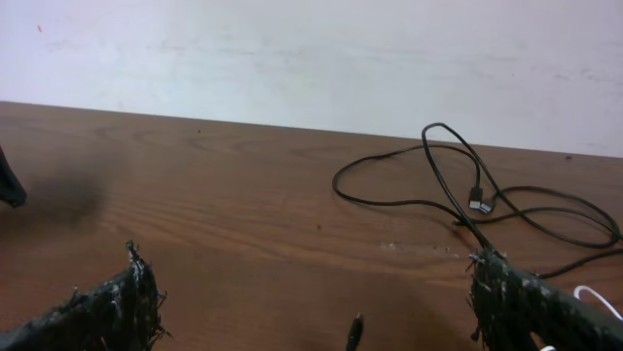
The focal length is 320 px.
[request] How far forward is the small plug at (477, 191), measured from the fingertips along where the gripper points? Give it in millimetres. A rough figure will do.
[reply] Roughly 325 mm.
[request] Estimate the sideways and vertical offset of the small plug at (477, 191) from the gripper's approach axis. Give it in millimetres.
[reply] It's 236 mm to the right and 136 mm down in the gripper's frame.
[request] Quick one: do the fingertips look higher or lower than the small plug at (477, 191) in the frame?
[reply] In the frame, the fingertips appear lower than the small plug at (477, 191).
